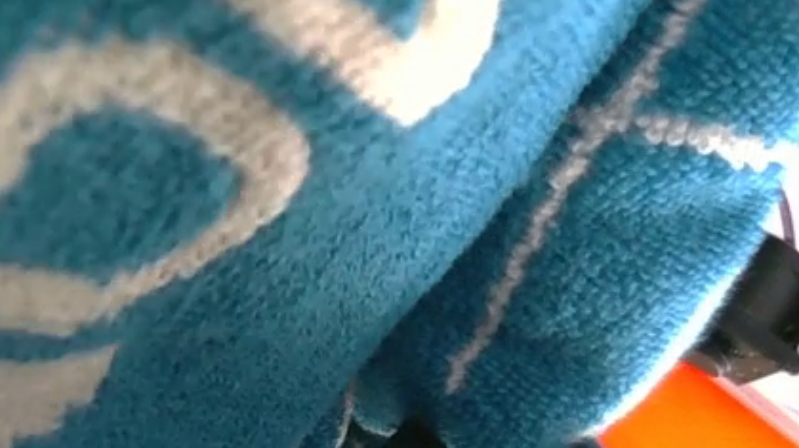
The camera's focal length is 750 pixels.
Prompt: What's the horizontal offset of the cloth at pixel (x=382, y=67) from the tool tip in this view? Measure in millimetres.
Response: Left: 10 mm.

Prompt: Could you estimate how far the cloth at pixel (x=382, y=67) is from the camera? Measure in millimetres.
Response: 71 mm.

